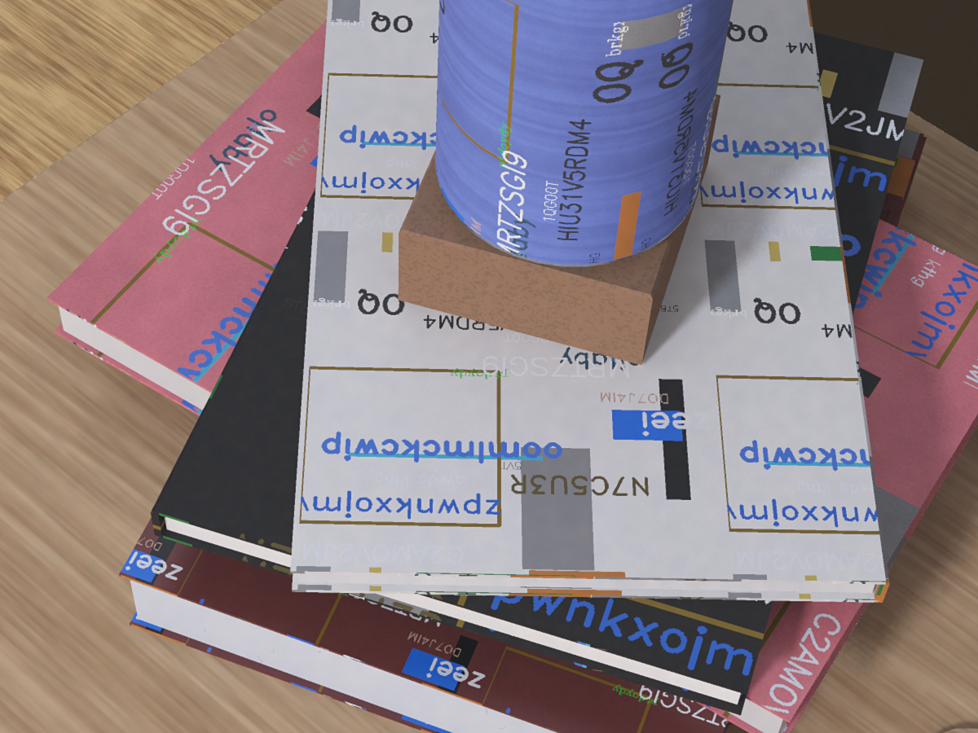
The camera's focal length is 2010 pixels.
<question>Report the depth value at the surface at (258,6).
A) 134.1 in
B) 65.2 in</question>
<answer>B)</answer>
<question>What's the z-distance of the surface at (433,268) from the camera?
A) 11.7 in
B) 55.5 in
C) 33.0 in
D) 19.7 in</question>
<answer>D)</answer>
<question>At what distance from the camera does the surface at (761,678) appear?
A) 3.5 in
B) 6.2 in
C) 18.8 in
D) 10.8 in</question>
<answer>C)</answer>
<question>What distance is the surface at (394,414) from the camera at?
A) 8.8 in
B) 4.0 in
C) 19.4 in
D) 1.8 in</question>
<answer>C)</answer>
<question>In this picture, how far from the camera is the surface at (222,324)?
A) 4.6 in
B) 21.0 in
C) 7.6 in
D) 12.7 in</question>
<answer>B)</answer>
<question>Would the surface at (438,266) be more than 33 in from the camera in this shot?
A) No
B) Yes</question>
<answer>A)</answer>
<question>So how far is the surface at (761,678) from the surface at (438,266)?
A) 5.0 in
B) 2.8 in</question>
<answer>A)</answer>
